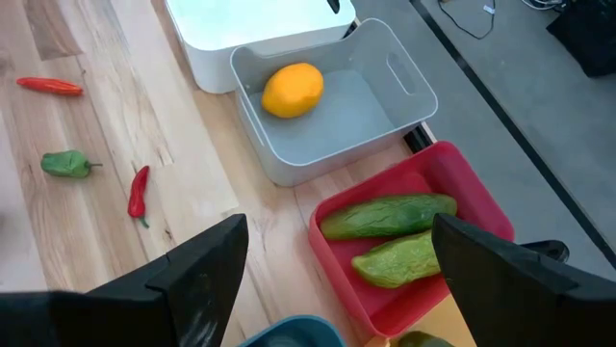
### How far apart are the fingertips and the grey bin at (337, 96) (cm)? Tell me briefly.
32.2 cm away.

